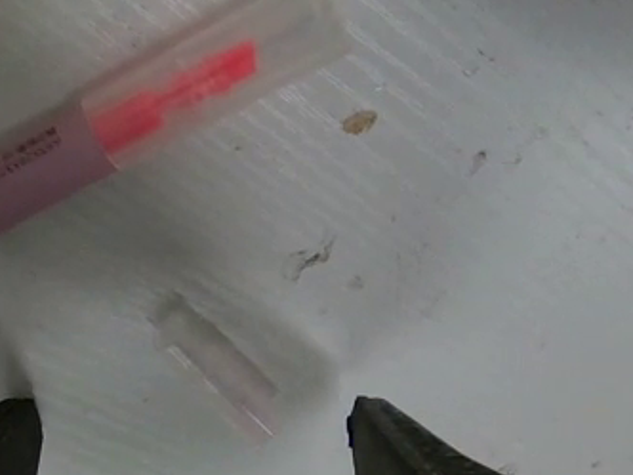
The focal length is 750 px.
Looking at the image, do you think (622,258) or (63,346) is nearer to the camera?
(63,346)

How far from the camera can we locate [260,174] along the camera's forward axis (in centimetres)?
12.7

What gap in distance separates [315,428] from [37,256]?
2.87 inches

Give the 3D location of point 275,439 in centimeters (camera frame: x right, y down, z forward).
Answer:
(-0.9, 4.5, 16.1)

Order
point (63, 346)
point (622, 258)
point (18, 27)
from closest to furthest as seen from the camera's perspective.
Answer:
1. point (18, 27)
2. point (63, 346)
3. point (622, 258)

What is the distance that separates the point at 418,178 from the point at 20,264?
71mm

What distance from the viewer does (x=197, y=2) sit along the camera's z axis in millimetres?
109

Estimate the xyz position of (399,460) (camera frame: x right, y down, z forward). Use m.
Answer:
(0.012, 0.033, 0.108)

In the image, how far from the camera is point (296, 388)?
0.155m

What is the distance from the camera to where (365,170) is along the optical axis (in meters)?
0.132

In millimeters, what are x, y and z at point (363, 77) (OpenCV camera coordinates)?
(7, -25, 123)

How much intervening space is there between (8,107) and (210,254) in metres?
0.042

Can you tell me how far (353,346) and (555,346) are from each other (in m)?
0.047

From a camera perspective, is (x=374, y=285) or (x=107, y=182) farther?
(x=374, y=285)

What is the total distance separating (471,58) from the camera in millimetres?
126

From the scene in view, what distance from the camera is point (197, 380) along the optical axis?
0.146 m

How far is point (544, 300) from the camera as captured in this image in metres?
0.159

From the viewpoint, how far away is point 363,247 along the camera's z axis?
0.140 m

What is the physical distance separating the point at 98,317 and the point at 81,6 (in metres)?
0.054

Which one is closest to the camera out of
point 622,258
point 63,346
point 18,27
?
point 18,27

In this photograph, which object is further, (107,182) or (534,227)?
(534,227)

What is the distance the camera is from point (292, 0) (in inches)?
4.29
